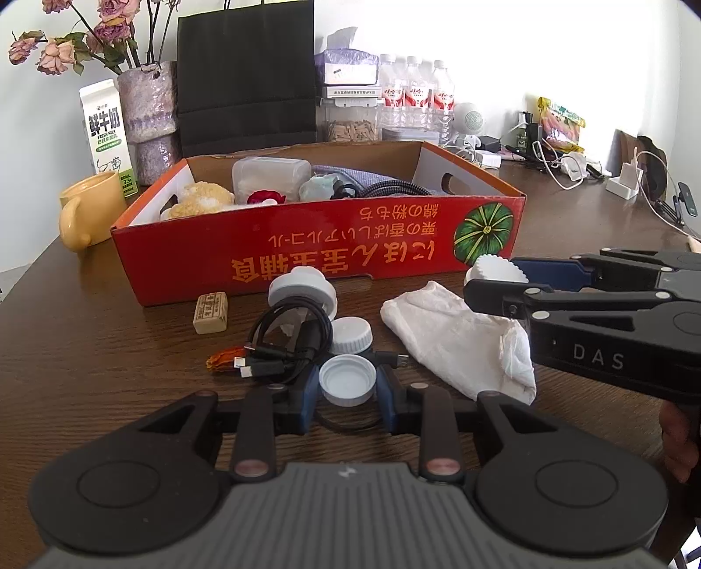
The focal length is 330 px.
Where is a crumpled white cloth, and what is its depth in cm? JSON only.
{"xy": [456, 337], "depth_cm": 19.3}
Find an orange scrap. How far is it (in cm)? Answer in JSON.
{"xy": [221, 363], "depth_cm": 17.5}
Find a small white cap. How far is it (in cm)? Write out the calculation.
Pixel: (348, 379)
Edges: (347, 354), (347, 407)
Size in pixels = 407 - 354 = 53 px
Actual size ≈ 2.5 cm
Depth = focal length · actual size / size in pixels = 330 · 2.5 / 53 = 15.6 cm
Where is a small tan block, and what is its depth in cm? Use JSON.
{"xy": [211, 312], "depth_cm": 20.7}
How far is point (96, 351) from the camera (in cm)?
18.7
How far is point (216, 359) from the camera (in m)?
0.175
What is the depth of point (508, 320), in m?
0.190
